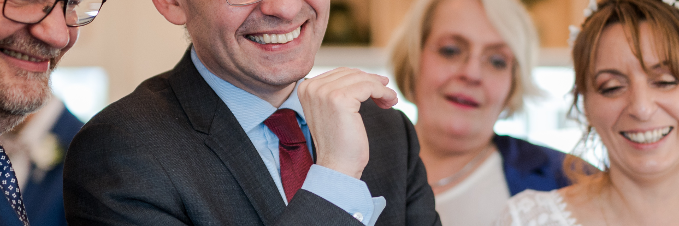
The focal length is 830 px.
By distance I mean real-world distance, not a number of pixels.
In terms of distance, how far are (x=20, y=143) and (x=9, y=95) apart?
5.18 ft

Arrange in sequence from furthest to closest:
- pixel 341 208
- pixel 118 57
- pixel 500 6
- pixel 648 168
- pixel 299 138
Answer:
pixel 118 57 → pixel 500 6 → pixel 648 168 → pixel 299 138 → pixel 341 208

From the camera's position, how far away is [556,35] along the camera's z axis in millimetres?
5473

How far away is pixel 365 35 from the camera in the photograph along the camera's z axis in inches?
218

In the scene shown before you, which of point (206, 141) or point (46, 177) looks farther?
point (46, 177)

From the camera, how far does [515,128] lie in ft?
17.7

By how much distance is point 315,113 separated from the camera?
1.31 m

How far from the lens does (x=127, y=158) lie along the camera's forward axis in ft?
4.21

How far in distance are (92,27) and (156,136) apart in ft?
15.5

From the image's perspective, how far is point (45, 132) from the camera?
3.00m

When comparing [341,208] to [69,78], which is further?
[69,78]

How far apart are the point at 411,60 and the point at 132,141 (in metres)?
1.52

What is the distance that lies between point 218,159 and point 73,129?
1.90 metres

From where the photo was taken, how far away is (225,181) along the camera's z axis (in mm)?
1338

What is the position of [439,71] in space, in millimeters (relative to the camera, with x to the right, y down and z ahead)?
(311, -129, 2558)

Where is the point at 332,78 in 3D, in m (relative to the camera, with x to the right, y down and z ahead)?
(-0.01, -0.06, 1.33)

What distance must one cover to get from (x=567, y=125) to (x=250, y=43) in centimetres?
373

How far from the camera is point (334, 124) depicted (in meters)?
1.28

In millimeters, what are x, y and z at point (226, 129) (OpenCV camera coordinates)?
(-183, 27, 1376)

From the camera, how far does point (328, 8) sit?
4.84ft

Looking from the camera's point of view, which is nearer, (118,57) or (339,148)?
(339,148)

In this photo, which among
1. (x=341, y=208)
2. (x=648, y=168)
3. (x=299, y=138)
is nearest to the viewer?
(x=341, y=208)

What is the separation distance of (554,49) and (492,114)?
3.02 meters
